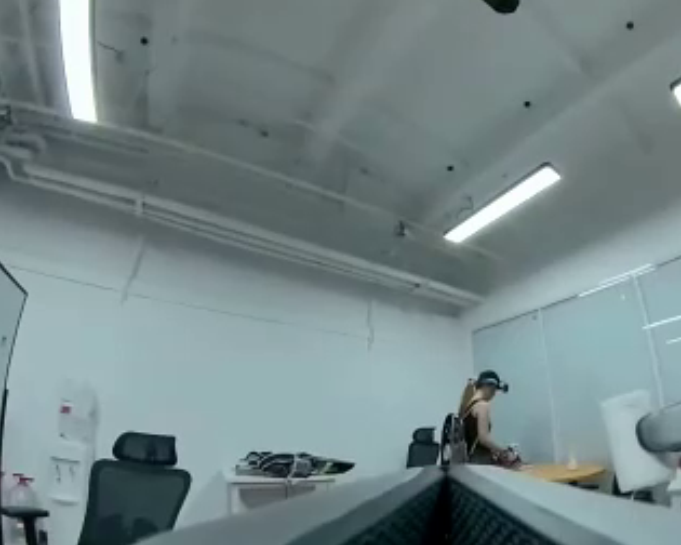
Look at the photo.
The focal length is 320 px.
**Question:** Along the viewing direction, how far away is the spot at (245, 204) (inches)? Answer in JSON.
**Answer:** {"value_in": 138.2}

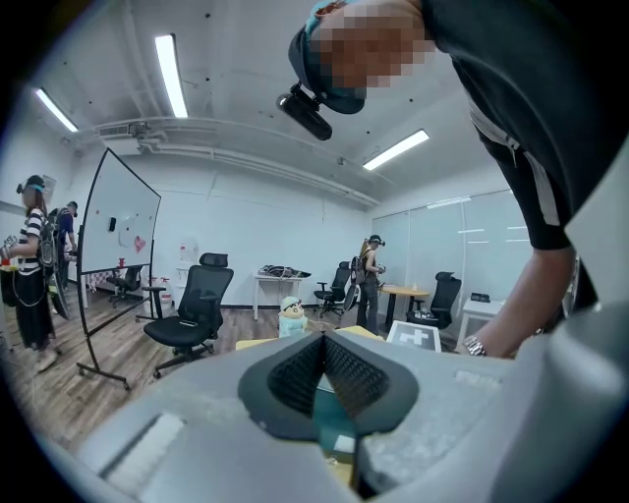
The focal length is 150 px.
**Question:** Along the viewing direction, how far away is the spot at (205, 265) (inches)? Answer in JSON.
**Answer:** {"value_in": 53.5}

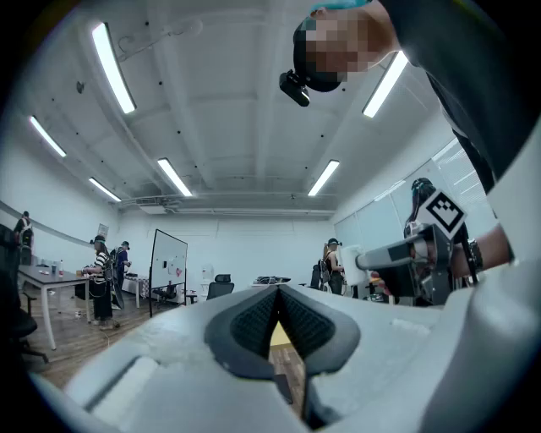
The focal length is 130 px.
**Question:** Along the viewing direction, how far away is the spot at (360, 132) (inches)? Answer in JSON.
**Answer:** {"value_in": 80.5}

